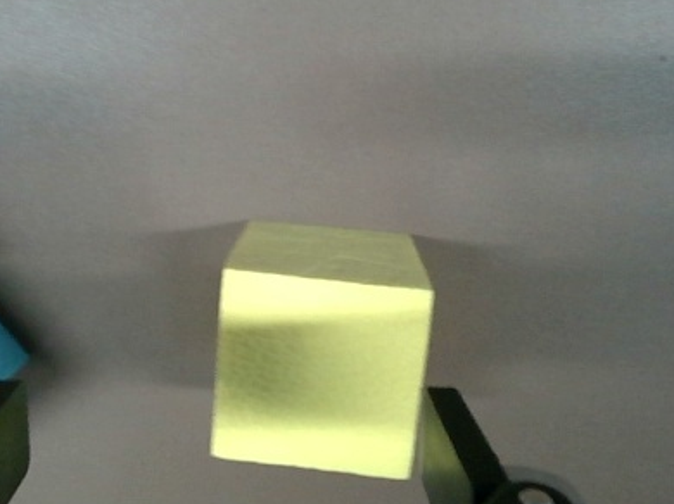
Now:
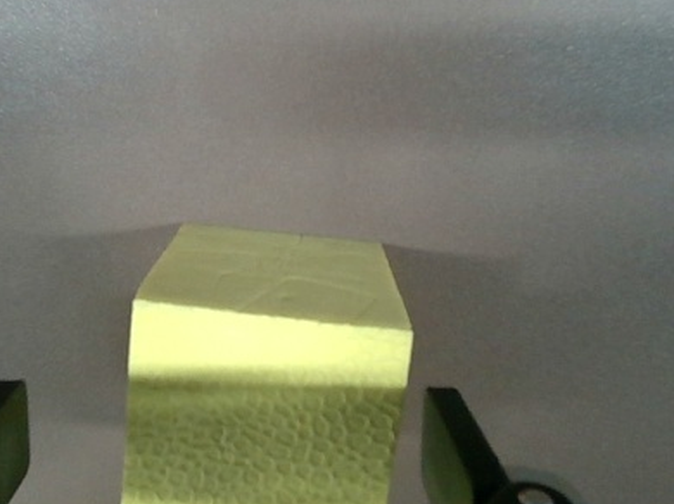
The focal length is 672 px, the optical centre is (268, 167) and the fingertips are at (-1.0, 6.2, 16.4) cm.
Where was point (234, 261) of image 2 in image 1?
[294, 245]
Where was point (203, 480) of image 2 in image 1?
[275, 407]
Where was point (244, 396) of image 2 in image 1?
[307, 341]
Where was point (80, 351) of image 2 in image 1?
[166, 323]
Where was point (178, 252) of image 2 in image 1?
[250, 240]
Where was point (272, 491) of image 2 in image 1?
[328, 416]
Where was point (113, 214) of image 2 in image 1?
[193, 213]
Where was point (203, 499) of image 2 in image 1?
[274, 422]
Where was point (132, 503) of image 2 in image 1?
[221, 425]
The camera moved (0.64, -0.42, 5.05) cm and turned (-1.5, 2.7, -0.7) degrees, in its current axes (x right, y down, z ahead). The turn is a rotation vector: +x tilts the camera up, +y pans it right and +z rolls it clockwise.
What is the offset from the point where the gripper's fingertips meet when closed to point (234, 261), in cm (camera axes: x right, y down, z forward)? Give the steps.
Match in image 1: (294, 245)
Lens distortion: small
With the camera's turn undone = (294, 245) rotated by (1.5, -2.7, 0.7) degrees = (261, 227)
Disparity in y = 227 - 261 = -34 px
Pixels from centre = 227 - 167 = 60 px
Depth = (focal length * move down - pixels from centre * move ahead) / disparity = (672 * (-0.42) - 60 * 5.05) / (-34) = (-282.24 - 303) / (-34) = -585.24 / (-34) = 17.2 cm
Right of the camera = (x - centre x) * depth / focal length = (234 - 268) * 17.2 / 672 = -0.9 cm
Down from the camera = (y - centre y) * depth / focal length = (261 - 167) * 17.2 / 672 = 2.4 cm
Offset = (right, down, depth) - fingertips = (-0.9, 2.4, 17.2) - (-1.0, 6.2, 16.4) = (0.1, -3.8, 0.8) cm
Between the fingers? no
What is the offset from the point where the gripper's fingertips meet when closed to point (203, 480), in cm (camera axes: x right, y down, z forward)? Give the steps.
Match in image 1: (275, 407)
Lens distortion: small
With the camera's turn undone = (275, 407) rotated by (1.5, -2.7, 0.7) degrees = (241, 387)
Disparity in y = 387 - 480 = -93 px
Pixels from centre = 387 - 167 = 220 px
Depth = (focal length * move down - pixels from centre * move ahead) / disparity = (672 * (-0.42) - 220 * 5.05) / (-93) = (-282.24 - 1111) / (-93) = -1393.24 / (-93) = 15.0 cm
Right of the camera = (x - centre x) * depth / focal length = (203 - 268) * 15.0 / 672 = -1.5 cm
Down from the camera = (y - centre y) * depth / focal length = (480 - 167) * 15.0 / 672 = 7.0 cm
Offset = (right, down, depth) - fingertips = (-1.5, 7.0, 15.0) - (-1.0, 6.2, 16.4) = (-0.5, 0.8, -1.4) cm
Between the fingers? yes
